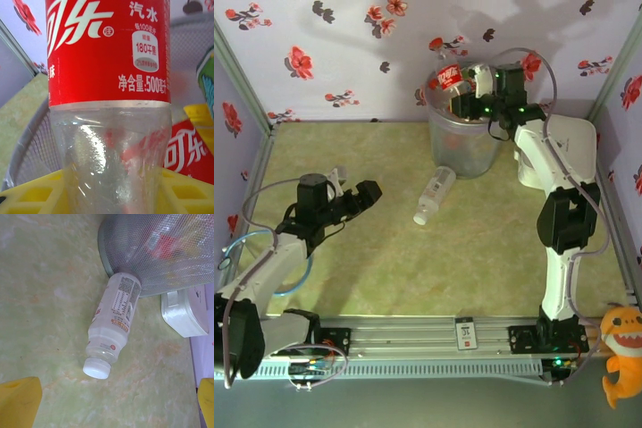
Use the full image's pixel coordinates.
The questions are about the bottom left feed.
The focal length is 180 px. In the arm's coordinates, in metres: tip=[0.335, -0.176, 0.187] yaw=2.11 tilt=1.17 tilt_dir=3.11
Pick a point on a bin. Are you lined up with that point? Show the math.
Bin: at (171, 252)
Going straight down, the gripper lands at: (0, 380)
Error right in the image: about 0.170 m
Error up in the image: about 0.218 m
Image right, in the arm's axes = (cos(yaw), sin(yaw)) = (cos(2.11), sin(2.11)) = (-0.513, 0.858)
Image up, in the arm's axes = (-sin(yaw), cos(yaw)) = (-0.858, -0.513)
Move = error right * image right + error up * image up = 0.170 * (-0.513, 0.858) + 0.218 * (-0.858, -0.513) = (-0.274, 0.034) m
Goal = tip + move = (0.335, -0.176) + (-0.274, 0.034) = (0.061, -0.142) m
Length of the move = sqrt((-0.274)^2 + 0.034^2) = 0.276 m
Lined up (within 0.02 m)? 0.276 >= 0.02, so no
